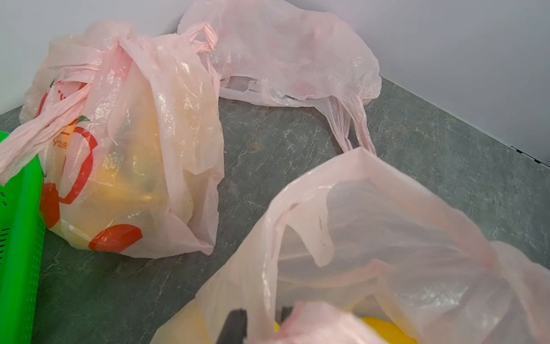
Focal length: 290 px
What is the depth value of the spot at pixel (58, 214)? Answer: It's roughly 25.6 centimeters from the lens.
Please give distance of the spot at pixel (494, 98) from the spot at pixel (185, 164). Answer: Somewhere around 55.8 centimeters.
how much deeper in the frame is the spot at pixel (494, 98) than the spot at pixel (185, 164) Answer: Around 26.5 centimeters, I think.
